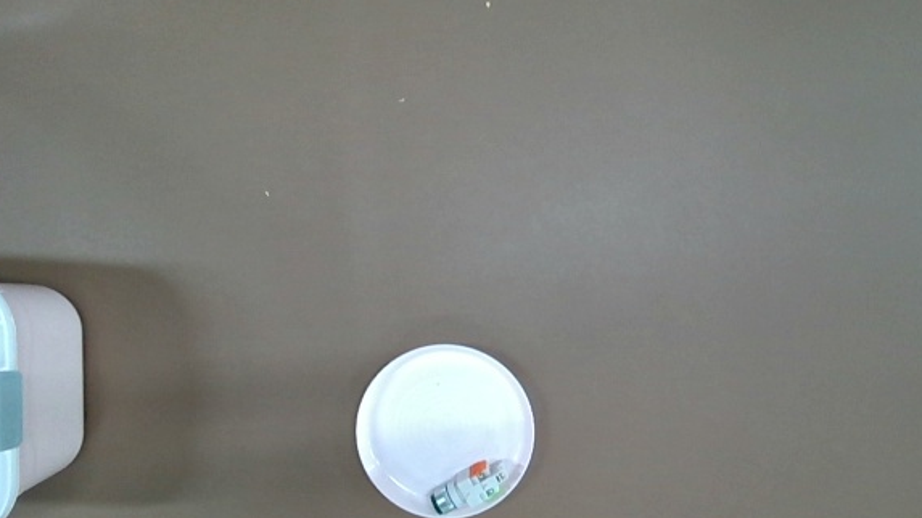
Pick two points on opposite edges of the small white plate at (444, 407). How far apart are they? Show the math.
Physical size ≈ 18.4 cm
Edges: (356, 431), (533, 431)
Size in the image = 533 − 356 = 177 px
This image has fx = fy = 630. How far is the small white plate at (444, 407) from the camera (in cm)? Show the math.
Distance from the camera = focal length × physical size ÷ size in the image = 630 × 18.4 ÷ 177 = 65.5 cm
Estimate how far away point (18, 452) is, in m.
0.528
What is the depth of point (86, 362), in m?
0.651
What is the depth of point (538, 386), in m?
0.659
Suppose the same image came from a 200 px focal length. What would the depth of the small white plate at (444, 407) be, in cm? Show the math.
Distance from the camera = focal length × physical size ÷ size in the image = 200 × 18.4 ÷ 177 = 20.8 cm
